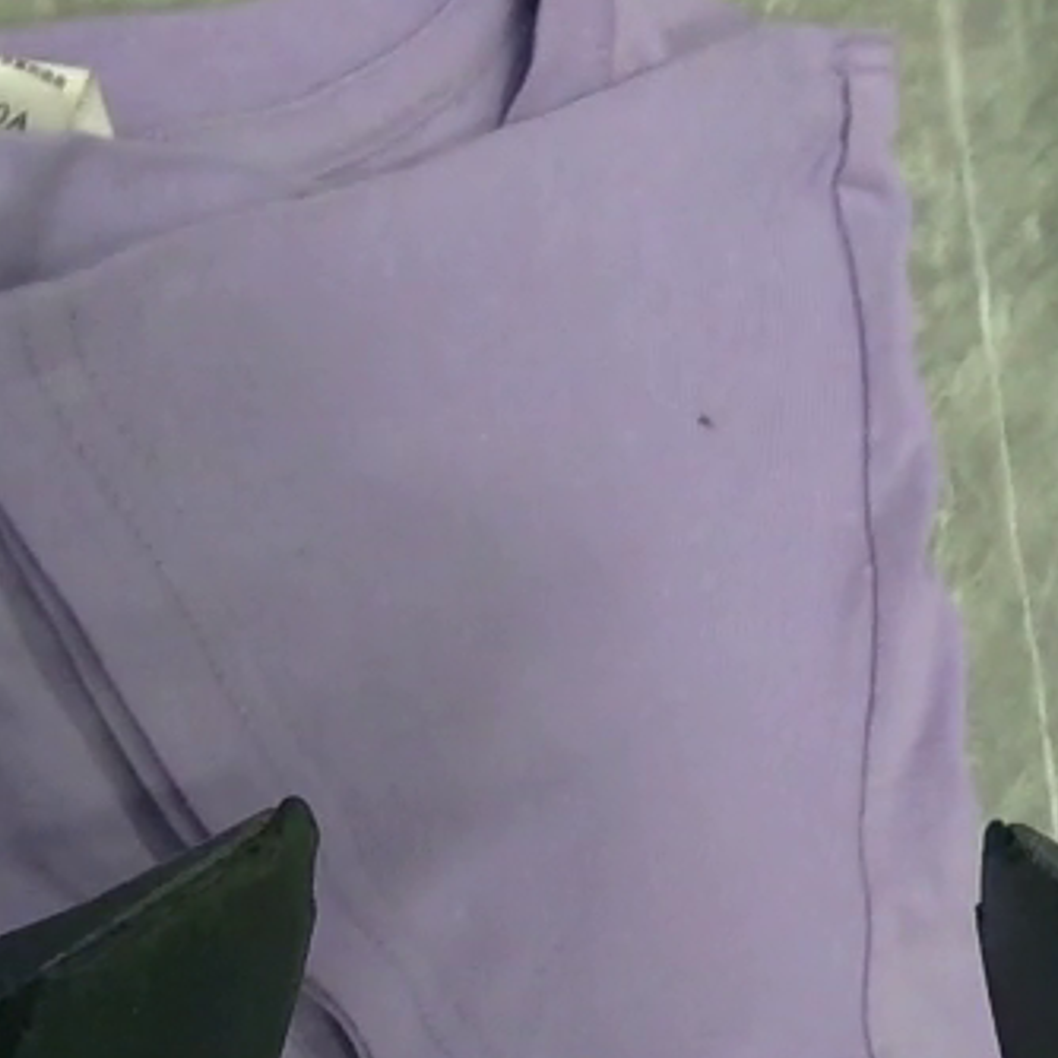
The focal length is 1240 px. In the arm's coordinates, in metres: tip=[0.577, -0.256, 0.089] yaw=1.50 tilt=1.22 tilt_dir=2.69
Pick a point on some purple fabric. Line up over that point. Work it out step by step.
Purple fabric: at (419, 441)
Going straight down, the gripper lands at: (368, 854)
Gap right in the image ~ 0.003 m
Gap up in the image ~ 0.066 m
Image right, in the arm's axes = (cos(yaw), sin(yaw)) = (cos(1.50), sin(1.50)) = (0.071, 0.997)
Image up, in the arm's axes = (-sin(yaw), cos(yaw)) = (-0.997, 0.071)
Move = gap right * image right + gap up * image up = 0.003 * (0.071, 0.997) + 0.066 * (-0.997, 0.071) = (-0.066, 0.008) m
Target = tip + move = (0.577, -0.256) + (-0.066, 0.008) = (0.511, -0.248) m
Distance to move = sqrt((-0.066)**2 + 0.008**2) = 0.066 m
Already lined up (within 0.02 m)? 0.066 >= 0.02, so no
